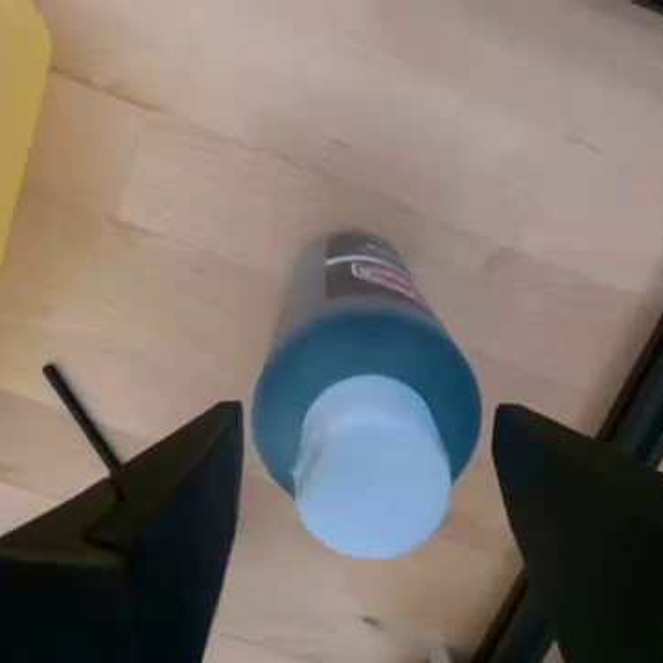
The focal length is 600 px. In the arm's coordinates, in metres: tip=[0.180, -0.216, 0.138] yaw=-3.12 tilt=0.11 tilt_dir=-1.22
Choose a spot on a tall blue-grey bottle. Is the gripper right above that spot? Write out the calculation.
Tall blue-grey bottle: at (365, 398)
Where the gripper would land: (377, 428)
Error right in the image ~ -0.003 m
Error up in the image ~ 0.007 m
Image right, in the arm's axes = (cos(yaw), sin(yaw)) = (cos(-3.12), sin(-3.12)) = (-1.000, -0.022)
Image up, in the arm's axes = (-sin(yaw), cos(yaw)) = (0.022, -1.000)
Move = error right * image right + error up * image up = -0.003 * (-1.000, -0.022) + 0.007 * (0.022, -1.000) = (0.003, -0.007) m
New position = tip + move = (0.180, -0.216) + (0.003, -0.007) = (0.183, -0.223) m
Length of the move = sqrt(0.003**2 + (-0.007)**2) = 0.008 m
Lined up (within 0.02 m)? 0.008 < 0.02, so yes
